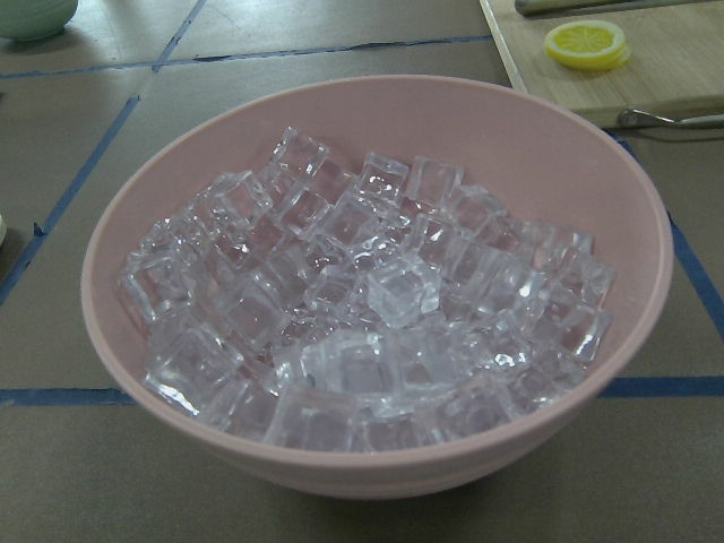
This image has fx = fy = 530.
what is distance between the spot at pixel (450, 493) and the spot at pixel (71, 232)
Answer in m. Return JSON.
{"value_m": 0.301}
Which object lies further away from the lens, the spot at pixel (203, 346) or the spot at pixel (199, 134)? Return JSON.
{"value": "spot at pixel (199, 134)"}
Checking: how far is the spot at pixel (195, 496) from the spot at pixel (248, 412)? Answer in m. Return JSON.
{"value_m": 0.087}
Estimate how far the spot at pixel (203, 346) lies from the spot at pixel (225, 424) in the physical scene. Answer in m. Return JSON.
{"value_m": 0.033}
